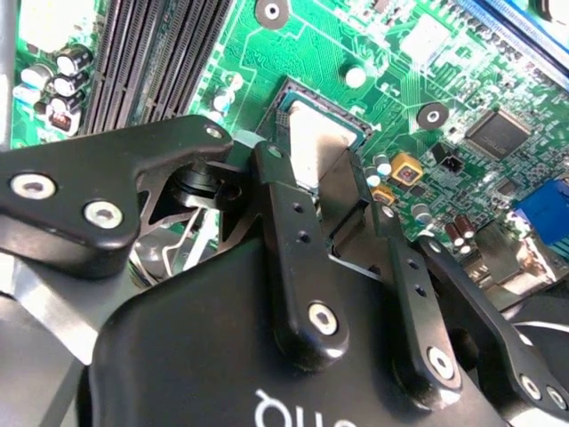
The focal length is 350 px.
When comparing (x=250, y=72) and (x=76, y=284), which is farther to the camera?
(x=250, y=72)

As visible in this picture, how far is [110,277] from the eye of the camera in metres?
0.069

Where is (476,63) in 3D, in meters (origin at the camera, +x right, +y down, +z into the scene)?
(0.071, -0.054, 0.127)

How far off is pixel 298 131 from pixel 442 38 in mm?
61

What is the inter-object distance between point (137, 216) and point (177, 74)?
83 mm

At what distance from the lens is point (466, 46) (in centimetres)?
12.4

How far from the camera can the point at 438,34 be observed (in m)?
0.122

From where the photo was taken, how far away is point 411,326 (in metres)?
0.076

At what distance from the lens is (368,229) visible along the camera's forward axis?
0.383 feet

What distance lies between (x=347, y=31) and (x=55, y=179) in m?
0.105

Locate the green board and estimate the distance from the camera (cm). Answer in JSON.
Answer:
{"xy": [401, 80], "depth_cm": 13.3}

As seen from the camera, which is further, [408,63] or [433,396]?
[408,63]

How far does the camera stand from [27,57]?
0.137m

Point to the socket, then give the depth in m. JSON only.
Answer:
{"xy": [356, 119], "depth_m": 0.144}

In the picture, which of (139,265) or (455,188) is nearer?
(455,188)

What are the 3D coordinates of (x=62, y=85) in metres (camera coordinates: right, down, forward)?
(-0.083, -0.048, 0.131)

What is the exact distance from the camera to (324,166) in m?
0.155

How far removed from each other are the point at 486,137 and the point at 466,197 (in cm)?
3.3

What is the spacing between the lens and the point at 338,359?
68mm
